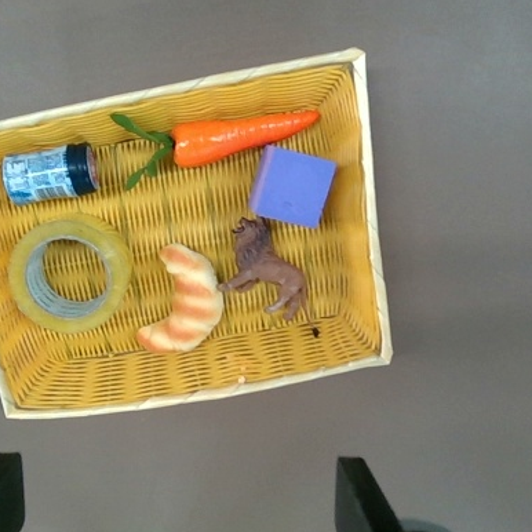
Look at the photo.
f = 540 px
1. How far to go forward till I'm level with the tape @ <55, 313> in centimetres? No need to be exact. Use a full sentence.
Only counting the approach direction, the tape @ <55, 313> is forward of the fingertip plane by 35 cm.
2. Can you see if the yellow basket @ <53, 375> is left of the fingertips?
Yep
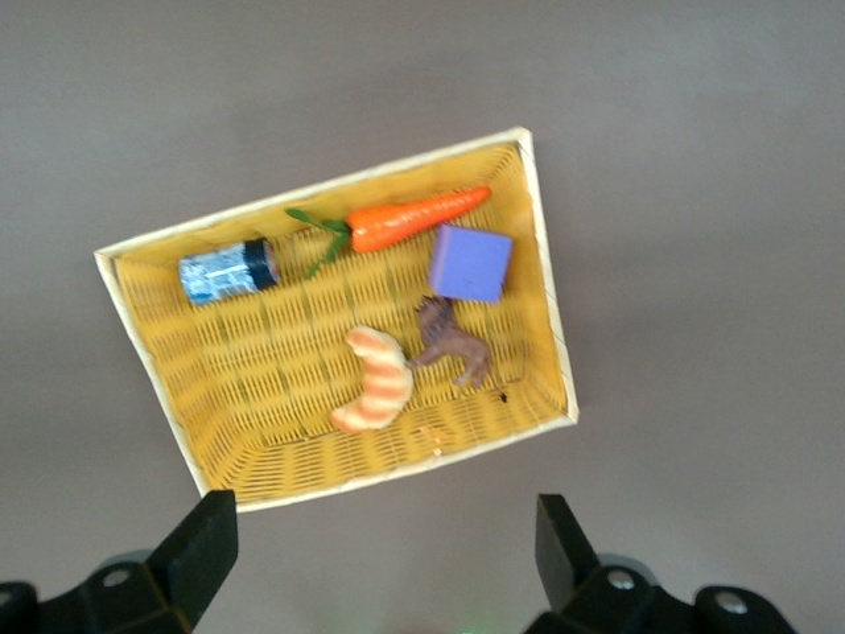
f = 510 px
3. How far to go forward till I'm level with the yellow basket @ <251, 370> in centimetres? No need to be exact. Use a full sentence.
Only counting the approach direction, the yellow basket is forward of the fingertip plane by 36 cm.
4. Can you see if the yellow basket is left of the fingertips?
Yep
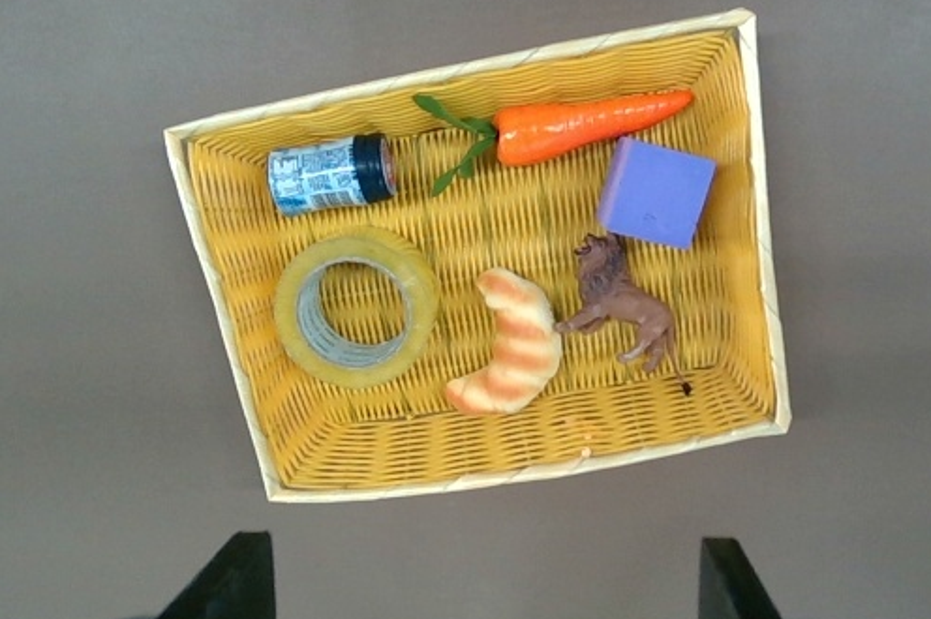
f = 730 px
5. How far to go forward till I'm level with the yellow basket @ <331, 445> in centimetres? No need to be exact. Use a full sentence.
Only counting the approach direction, the yellow basket is forward of the fingertip plane by 38 cm.
6. Can you see if the tape @ <331, 357> is left of the fingertips?
Yep
